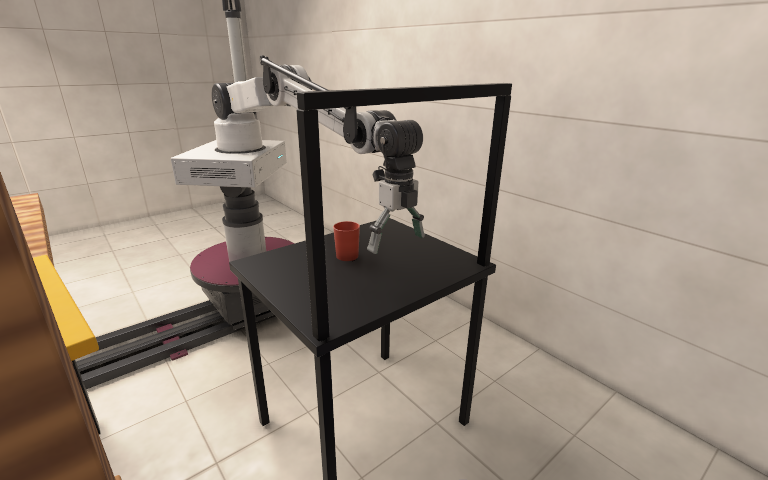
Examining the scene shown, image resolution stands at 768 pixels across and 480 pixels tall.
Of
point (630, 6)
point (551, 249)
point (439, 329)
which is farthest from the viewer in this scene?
point (439, 329)

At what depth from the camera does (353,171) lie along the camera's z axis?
239.5 centimetres

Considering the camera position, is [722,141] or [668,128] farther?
[668,128]

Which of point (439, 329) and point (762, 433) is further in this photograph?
point (439, 329)

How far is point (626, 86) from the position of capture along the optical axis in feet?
3.932

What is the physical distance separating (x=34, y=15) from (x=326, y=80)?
164.2 cm

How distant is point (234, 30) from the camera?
1.610 metres

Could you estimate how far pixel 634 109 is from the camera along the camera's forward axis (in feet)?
3.928

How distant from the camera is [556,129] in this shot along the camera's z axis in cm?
139.3

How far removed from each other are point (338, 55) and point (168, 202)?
5.662 ft

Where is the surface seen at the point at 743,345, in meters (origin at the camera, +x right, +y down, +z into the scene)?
(0.992, 0.291, 1.135)

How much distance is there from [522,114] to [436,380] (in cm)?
101.0

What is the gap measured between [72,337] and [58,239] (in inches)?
107.52

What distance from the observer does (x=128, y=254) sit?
2414 millimetres

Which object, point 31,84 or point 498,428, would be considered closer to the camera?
point 498,428

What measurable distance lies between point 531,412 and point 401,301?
77.1cm

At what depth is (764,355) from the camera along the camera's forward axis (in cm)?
110.4

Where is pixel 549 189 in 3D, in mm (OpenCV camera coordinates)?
(591, -180, 1467)

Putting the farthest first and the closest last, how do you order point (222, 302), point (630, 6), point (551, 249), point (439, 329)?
point (439, 329), point (222, 302), point (551, 249), point (630, 6)

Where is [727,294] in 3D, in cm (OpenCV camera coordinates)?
(94.7, 15.0, 113.4)

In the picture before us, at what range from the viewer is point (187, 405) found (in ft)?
4.524

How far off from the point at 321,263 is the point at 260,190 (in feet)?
9.595

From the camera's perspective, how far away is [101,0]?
8.000 feet
